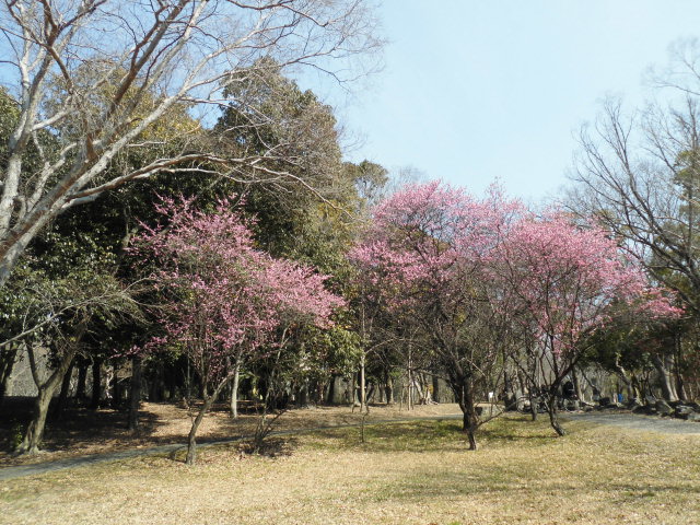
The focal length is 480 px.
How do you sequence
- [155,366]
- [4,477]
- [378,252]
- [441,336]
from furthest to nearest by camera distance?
[155,366] → [378,252] → [441,336] → [4,477]

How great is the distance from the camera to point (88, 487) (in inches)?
330

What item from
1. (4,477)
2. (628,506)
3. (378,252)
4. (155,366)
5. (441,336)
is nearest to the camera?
(628,506)

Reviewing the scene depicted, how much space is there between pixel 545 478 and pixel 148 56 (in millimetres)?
8894

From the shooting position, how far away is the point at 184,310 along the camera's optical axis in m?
11.4

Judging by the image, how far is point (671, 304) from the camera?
16.3 m

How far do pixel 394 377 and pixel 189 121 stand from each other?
19900 mm

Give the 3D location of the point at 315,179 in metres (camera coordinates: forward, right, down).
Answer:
(11.07, -0.79, -1.89)

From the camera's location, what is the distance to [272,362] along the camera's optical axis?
46.4 feet

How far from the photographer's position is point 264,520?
20.4ft

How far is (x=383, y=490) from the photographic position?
25.0 feet

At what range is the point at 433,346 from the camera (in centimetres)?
1267

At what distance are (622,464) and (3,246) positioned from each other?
10.7 meters

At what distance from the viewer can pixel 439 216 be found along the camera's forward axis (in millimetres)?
14117

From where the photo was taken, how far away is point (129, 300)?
10.2 metres

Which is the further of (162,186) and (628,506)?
(162,186)

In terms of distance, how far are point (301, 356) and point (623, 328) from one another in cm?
1182

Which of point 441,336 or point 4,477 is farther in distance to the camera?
point 441,336

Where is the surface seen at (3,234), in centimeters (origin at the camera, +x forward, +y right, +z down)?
(707, -506, -41)

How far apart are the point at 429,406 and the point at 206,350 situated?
17903 millimetres

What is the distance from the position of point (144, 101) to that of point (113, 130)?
3930 mm

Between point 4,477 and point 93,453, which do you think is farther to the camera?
point 93,453

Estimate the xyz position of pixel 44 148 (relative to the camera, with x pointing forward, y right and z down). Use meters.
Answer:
(11.42, -7.23, -2.70)
